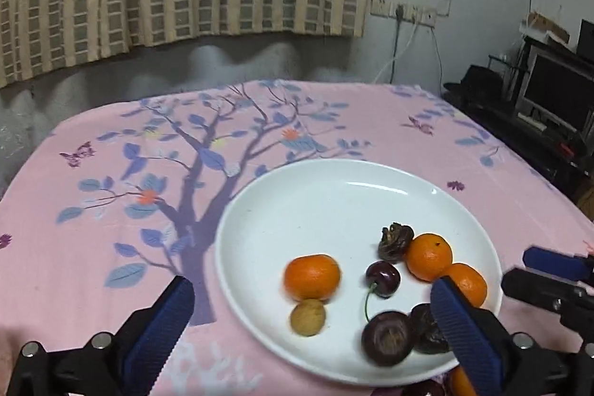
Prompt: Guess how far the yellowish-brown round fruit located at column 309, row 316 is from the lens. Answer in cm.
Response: 19 cm

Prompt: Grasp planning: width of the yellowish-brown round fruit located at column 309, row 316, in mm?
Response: 25 mm

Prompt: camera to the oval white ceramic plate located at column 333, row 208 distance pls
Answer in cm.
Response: 31 cm

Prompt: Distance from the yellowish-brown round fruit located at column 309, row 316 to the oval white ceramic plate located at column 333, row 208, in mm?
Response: 139 mm

